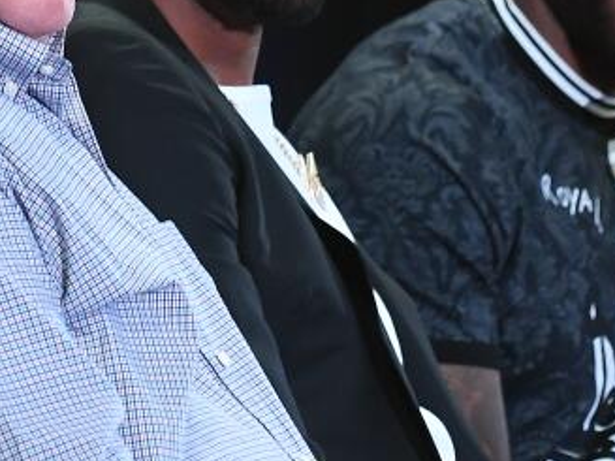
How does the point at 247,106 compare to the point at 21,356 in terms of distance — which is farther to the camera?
the point at 247,106

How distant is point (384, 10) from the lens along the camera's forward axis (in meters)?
10.3

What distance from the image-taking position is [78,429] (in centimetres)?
355

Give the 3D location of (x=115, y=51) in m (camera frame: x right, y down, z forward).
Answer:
(-0.17, -0.16, 4.51)

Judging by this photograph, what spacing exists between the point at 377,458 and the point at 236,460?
2.26 ft

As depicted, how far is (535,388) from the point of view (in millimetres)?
5408

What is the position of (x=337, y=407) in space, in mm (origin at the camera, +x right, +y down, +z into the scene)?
(27, 156, 4563)

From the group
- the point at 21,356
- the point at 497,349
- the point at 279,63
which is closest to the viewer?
the point at 21,356

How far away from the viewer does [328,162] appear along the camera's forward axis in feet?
17.8

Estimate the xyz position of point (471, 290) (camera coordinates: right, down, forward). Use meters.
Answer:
(0.17, 0.06, 5.33)

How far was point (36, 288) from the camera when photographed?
3.69 metres

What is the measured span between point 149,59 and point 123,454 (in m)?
0.95

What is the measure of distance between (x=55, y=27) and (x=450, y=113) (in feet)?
4.35

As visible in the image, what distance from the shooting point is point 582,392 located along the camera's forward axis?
540 cm

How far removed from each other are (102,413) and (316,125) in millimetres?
1877

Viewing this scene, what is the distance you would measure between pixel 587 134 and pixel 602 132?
0.06 m

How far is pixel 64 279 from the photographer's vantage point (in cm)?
377

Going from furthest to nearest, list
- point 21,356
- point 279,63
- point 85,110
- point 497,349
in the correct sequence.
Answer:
1. point 279,63
2. point 497,349
3. point 85,110
4. point 21,356

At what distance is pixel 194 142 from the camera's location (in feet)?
14.5

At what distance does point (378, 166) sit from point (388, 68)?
0.62 ft

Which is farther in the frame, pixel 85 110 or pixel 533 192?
pixel 533 192

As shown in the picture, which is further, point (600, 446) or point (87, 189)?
point (600, 446)

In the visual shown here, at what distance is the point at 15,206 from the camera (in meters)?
3.77
